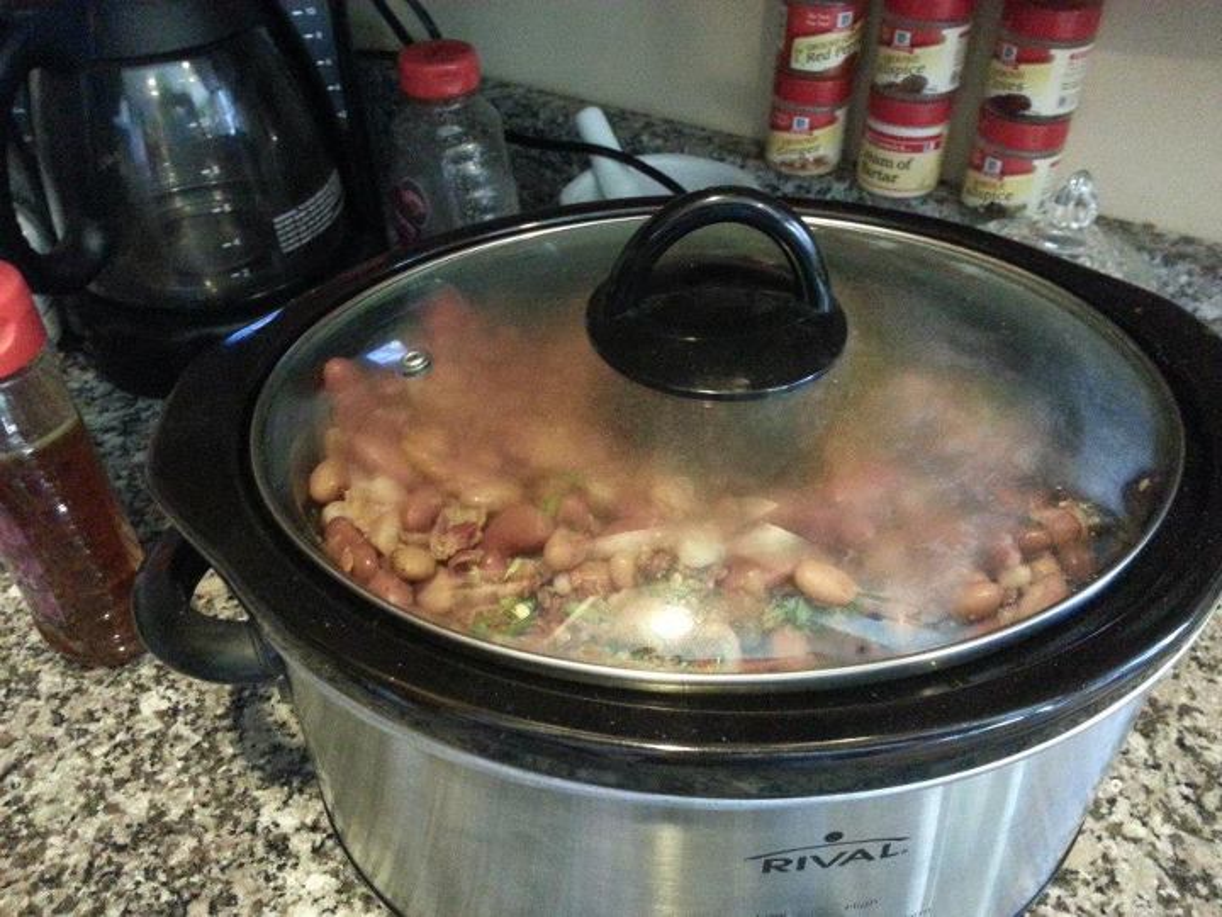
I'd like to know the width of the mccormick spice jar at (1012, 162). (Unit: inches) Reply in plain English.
The physical width of the mccormick spice jar at (1012, 162) comes out to 1.7 inches.

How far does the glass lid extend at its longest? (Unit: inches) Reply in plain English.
The true length of the glass lid, not its pixel size, is 13.3 inches.

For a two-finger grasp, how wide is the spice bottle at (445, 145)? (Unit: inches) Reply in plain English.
A grasp on the spice bottle at (445, 145) requires a jaw opening of about 2.3 inches.

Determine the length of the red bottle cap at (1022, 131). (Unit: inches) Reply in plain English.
The object referred to as the red bottle cap at (1022, 131) is roughly 1.7 inches long.

